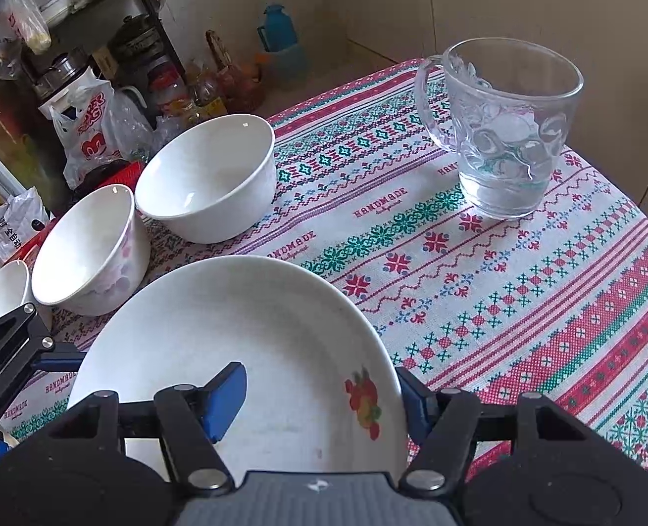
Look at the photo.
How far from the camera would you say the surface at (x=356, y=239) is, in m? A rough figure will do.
Around 0.24 m.
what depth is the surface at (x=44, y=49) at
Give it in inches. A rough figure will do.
Around 30 in.
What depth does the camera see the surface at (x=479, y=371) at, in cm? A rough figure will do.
Around 17 cm.
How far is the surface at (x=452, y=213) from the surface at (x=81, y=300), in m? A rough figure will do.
Around 0.25 m.
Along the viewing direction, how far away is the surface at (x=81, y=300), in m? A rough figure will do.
Around 0.21 m.
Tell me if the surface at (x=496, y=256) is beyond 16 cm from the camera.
Yes.
